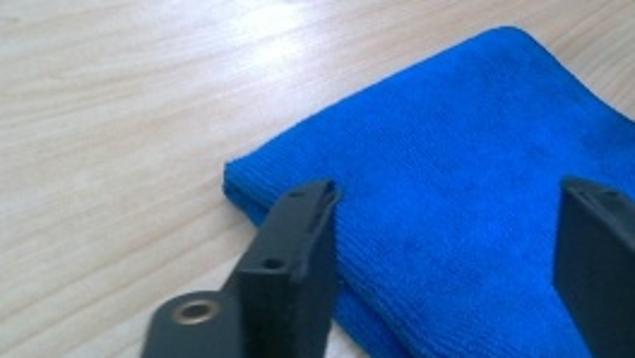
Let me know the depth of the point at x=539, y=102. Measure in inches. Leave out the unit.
8.4
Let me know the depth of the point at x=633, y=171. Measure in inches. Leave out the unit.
7.6
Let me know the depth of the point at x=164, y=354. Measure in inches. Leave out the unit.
2.5
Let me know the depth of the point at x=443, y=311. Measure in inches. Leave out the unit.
5.9
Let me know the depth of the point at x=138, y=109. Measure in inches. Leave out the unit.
9.0
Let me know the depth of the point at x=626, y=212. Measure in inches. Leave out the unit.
3.1
